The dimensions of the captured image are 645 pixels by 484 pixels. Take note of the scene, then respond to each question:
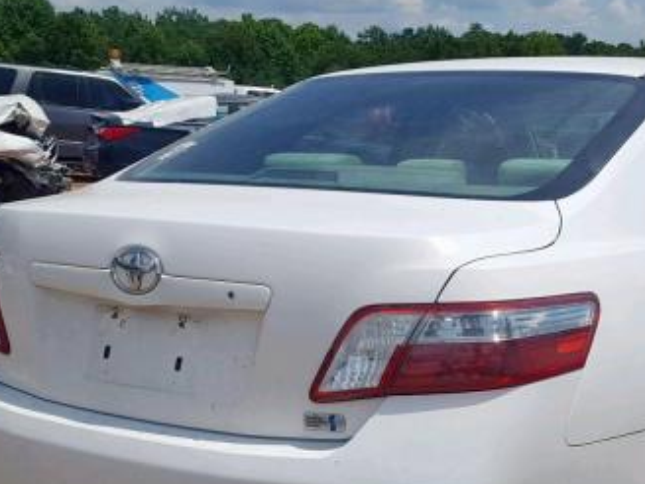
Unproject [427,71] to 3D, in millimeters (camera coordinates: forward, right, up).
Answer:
(4112, 330, 531)

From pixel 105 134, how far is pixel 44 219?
12.4m

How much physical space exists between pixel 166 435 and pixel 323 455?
0.39 meters

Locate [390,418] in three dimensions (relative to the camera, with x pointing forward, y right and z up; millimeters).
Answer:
(2648, 138, -358)

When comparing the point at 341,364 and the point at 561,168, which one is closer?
the point at 341,364

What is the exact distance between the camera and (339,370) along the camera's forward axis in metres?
2.72

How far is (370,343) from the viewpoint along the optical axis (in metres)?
2.69

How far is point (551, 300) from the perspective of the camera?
2771 millimetres

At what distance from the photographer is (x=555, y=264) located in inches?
112

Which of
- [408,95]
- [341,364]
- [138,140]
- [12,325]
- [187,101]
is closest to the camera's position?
[341,364]

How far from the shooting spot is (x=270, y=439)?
277 cm

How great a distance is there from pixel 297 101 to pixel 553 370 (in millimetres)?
1719

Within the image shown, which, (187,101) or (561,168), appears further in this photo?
(187,101)

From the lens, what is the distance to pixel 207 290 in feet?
9.38

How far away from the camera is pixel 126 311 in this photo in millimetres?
3002

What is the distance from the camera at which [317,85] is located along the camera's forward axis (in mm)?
4315

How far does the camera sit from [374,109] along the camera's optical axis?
12.6 feet

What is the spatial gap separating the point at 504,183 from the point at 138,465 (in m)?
1.12

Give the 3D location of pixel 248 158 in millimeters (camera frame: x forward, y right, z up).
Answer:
(3731, -206, 234)

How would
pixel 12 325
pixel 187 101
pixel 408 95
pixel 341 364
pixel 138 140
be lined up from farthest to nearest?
pixel 187 101
pixel 138 140
pixel 408 95
pixel 12 325
pixel 341 364

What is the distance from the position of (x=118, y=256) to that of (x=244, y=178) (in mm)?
663

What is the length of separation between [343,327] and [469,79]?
1.44 metres
